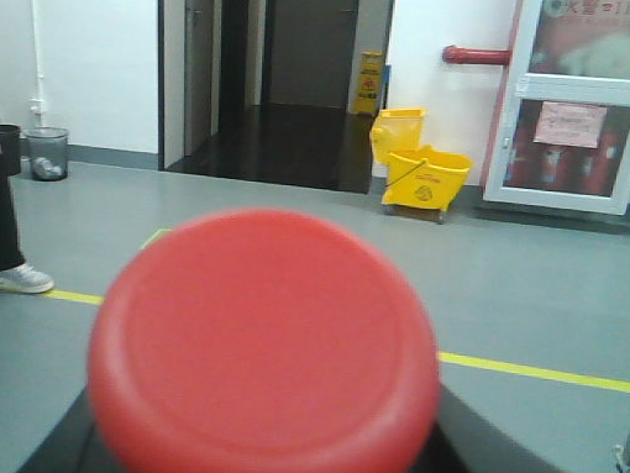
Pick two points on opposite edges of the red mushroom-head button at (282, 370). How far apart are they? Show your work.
True size ≈ 4.1 cm
Endpoints: (88, 370), (437, 370)
Apparent size = 437 − 88 = 349 px
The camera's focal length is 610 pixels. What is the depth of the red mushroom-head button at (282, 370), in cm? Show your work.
Depth = focal length × true size / apparent size = 610 × 4.1 / 349 = 7.2 cm
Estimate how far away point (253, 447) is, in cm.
6.5
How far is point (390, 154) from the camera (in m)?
3.19
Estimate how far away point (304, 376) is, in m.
0.07
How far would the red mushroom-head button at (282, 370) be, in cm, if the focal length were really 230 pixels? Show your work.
Depth = focal length × true size / apparent size = 230 × 4.1 / 349 = 2.7 cm
